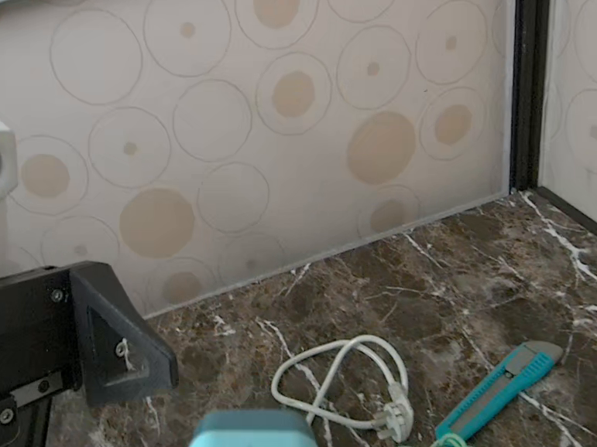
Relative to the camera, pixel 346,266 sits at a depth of 72.2 centimetres.
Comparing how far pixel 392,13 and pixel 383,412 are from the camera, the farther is pixel 392,13.
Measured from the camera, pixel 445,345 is 58.7 centimetres away.
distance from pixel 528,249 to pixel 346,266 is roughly 22.7 centimetres
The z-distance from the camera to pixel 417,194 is 81.8 centimetres.
